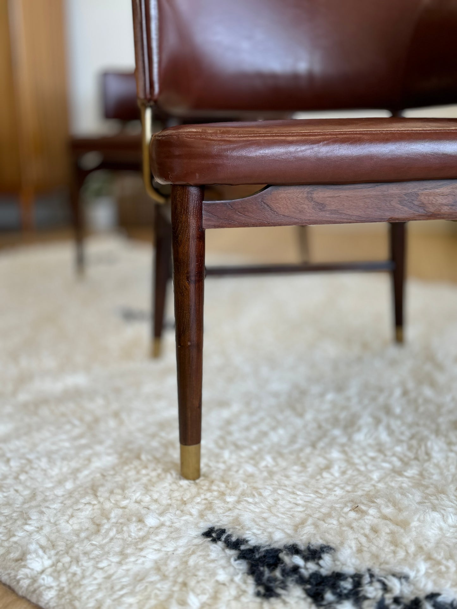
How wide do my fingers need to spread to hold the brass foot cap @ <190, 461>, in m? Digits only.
0.03
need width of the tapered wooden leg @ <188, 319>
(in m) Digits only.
0.03
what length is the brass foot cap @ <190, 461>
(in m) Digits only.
0.05
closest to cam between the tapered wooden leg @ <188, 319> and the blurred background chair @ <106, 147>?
tapered wooden leg
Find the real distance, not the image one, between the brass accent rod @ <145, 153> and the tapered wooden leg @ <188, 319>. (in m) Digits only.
0.33
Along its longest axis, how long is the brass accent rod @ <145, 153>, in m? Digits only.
0.16
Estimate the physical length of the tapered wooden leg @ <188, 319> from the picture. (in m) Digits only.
0.40
